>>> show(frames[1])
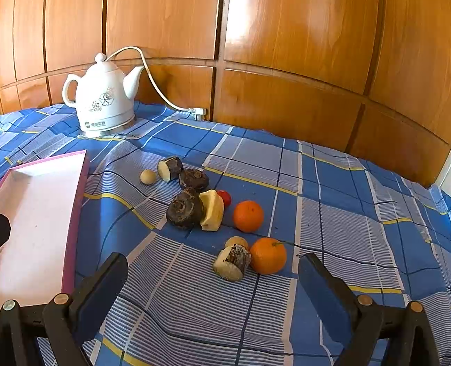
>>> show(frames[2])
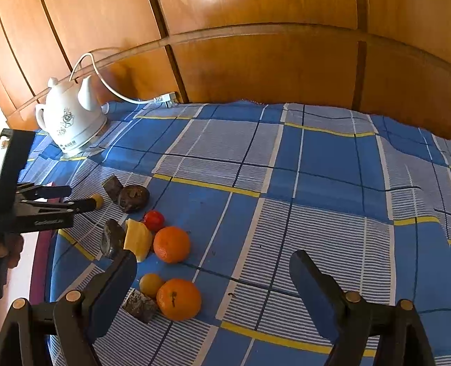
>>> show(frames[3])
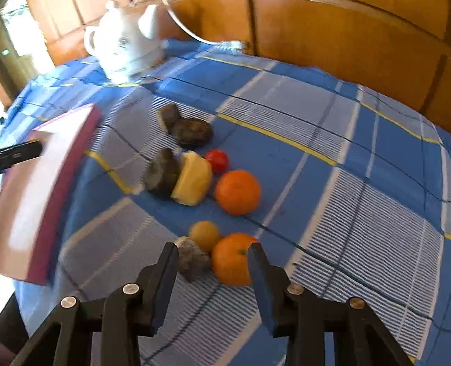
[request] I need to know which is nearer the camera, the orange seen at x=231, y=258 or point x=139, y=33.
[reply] orange seen at x=231, y=258
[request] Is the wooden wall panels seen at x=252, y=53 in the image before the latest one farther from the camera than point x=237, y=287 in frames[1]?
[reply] Yep.
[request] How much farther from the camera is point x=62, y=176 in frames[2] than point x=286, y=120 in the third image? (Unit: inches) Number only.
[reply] 4.1
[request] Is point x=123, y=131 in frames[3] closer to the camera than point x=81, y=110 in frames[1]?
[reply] Yep.
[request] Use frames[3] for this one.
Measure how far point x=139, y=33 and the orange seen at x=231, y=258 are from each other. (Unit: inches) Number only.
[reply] 17.6
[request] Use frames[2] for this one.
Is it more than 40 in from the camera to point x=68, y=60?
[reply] Nope.
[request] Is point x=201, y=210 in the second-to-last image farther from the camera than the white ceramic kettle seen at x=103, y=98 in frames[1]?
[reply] Nope.
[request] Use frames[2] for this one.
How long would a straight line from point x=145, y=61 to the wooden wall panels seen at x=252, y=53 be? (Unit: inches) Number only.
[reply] 10.0
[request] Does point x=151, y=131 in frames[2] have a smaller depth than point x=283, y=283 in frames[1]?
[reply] Nope.
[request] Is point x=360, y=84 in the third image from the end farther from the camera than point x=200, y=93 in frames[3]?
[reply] Yep.
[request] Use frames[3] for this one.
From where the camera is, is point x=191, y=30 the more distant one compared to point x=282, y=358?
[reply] Yep.
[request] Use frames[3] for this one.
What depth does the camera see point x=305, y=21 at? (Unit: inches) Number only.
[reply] 11.8
